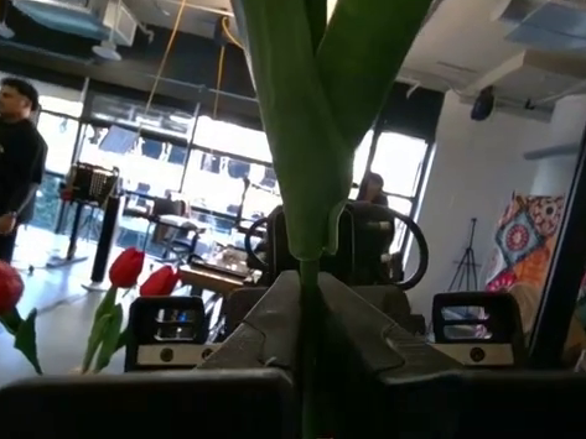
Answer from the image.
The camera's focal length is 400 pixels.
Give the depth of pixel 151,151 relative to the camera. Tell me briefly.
Roughly 4.40 m.

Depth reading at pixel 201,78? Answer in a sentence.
Pixel 201,78 sits about 4.37 m away.

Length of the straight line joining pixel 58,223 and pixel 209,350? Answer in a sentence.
I'd say 5.07 m.

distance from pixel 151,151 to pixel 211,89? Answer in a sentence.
I'd say 0.95 m.

